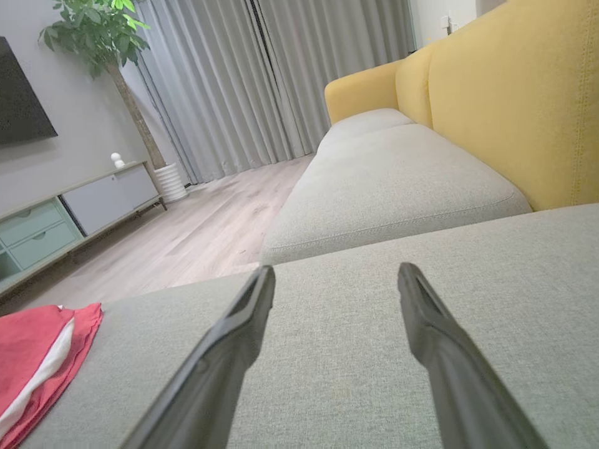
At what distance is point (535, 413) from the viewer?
6.28 inches

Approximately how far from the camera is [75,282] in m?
1.923

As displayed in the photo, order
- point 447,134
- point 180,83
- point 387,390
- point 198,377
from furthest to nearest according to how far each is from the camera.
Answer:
1. point 180,83
2. point 447,134
3. point 387,390
4. point 198,377

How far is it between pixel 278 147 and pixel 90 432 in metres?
3.625

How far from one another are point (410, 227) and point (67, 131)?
306.1 centimetres

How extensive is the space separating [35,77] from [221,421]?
3.366m

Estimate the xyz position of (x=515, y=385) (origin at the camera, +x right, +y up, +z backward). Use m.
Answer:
(0.141, -0.105, -0.178)

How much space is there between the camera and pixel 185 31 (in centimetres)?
345.9

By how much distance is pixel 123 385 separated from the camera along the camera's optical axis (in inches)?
12.04

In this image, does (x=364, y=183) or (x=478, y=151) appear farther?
(x=478, y=151)

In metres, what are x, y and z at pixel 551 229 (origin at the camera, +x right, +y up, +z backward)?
(0.300, -0.004, -0.334)

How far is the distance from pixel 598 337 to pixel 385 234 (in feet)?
1.277

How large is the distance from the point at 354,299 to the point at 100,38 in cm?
345.2

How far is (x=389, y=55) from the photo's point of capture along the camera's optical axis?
316.8cm

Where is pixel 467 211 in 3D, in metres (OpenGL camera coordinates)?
(0.305, 0.025, -0.533)

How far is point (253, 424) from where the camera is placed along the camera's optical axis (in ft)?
0.705

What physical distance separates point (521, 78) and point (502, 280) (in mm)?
474

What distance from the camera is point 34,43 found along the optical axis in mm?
2580

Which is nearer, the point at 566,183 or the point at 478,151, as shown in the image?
the point at 566,183

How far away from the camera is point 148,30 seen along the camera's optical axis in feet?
11.513

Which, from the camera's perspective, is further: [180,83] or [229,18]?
[180,83]

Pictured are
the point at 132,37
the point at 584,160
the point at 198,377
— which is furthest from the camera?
the point at 132,37

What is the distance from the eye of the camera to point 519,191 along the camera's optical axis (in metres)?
0.550
